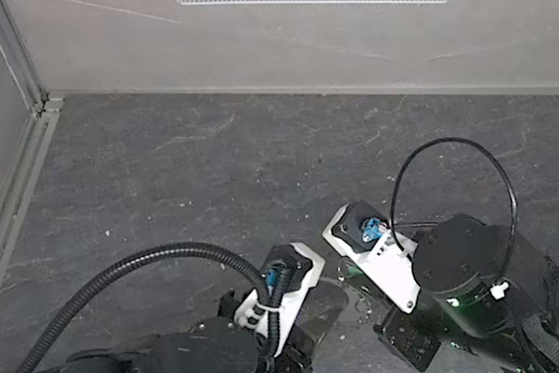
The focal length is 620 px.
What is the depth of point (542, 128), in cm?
118.0
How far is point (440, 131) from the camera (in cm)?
116.3
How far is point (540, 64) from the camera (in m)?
1.206
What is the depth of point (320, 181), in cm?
110.3
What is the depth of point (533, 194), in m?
1.098
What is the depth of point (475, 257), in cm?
38.0
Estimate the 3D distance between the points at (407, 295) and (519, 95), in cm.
85.4
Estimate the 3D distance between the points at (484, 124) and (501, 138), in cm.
4.4
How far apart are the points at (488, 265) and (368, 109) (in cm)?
84.8
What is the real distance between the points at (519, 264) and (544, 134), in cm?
87.0
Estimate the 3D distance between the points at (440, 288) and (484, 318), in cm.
3.7
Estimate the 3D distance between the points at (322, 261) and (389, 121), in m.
0.683
